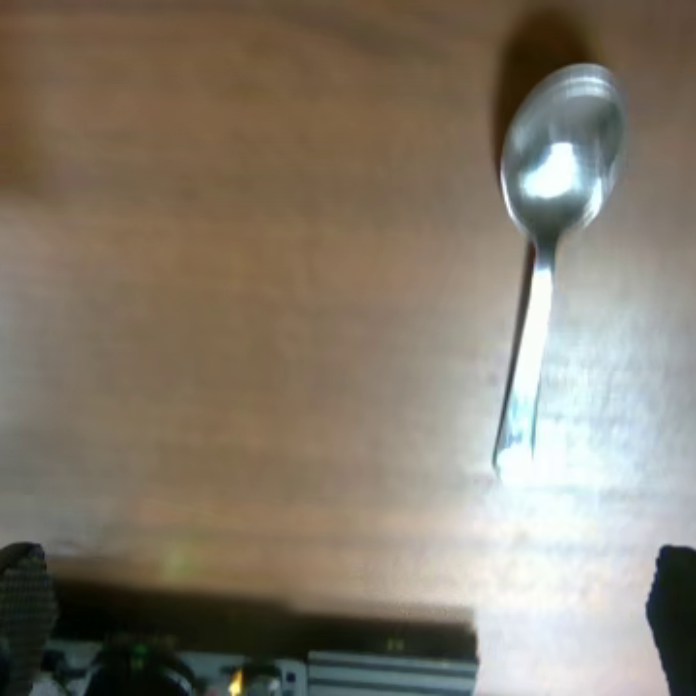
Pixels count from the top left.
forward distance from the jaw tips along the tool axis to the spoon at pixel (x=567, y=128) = 7 inches
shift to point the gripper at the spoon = 3 inches right; 2 inches up
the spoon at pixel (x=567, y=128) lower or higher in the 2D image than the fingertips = higher
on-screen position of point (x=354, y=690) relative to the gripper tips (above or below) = below
